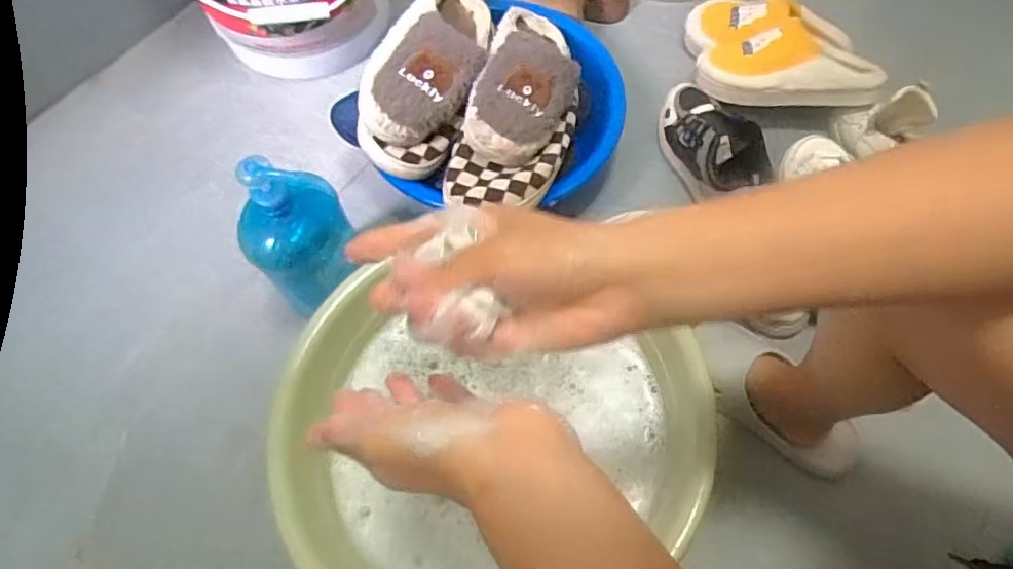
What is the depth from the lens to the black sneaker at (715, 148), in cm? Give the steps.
Opposite edges: (695, 85), (695, 199)
True size across the line of sight ~ 15.7 cm
Size in pixels = 199 - 85 = 114 px
Focal length ~ 620 px
Depth = focal length * true size / size in pixels = 620 * 15.7 / 114 = 85.4 cm
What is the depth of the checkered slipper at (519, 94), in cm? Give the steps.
Opposite edges: (537, 13), (470, 207)
True size across the line of sight ~ 24.7 cm
Size in pixels = sqrt((537 - 470)**2 + (207 - 13)**2) = 205 px
Depth = focal length * true size / size in pixels = 620 * 24.7 / 205 = 74.7 cm
